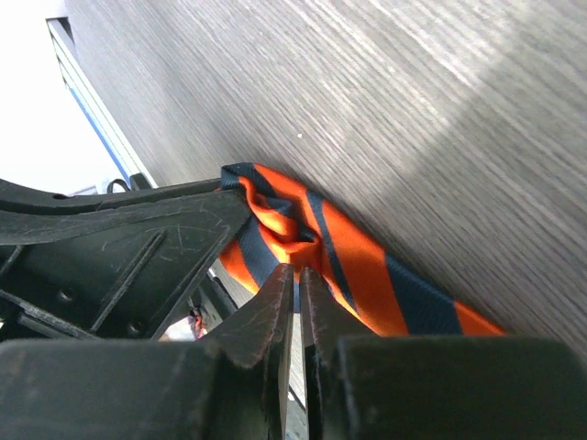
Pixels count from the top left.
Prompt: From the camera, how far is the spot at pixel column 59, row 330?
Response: around 15.1 cm

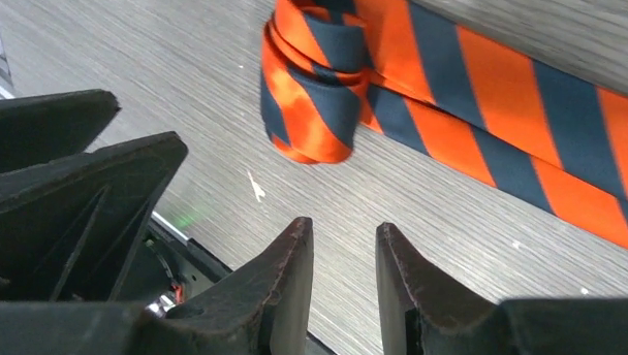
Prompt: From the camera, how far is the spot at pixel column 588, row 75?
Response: around 15.1 cm

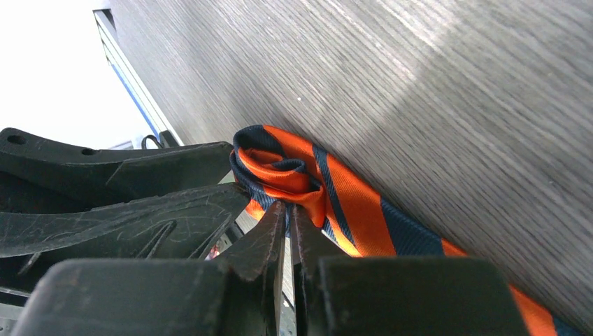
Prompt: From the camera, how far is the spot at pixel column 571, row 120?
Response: around 6.6 cm

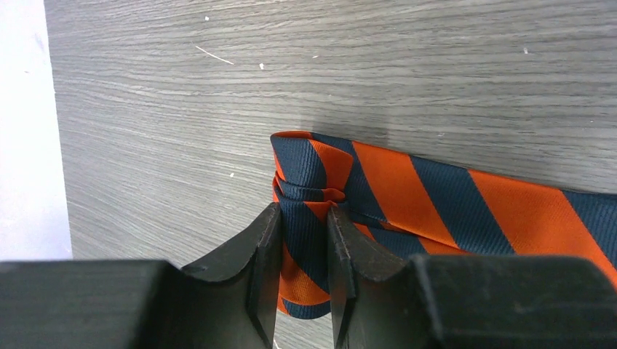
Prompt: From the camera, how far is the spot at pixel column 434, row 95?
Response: around 13.7 cm

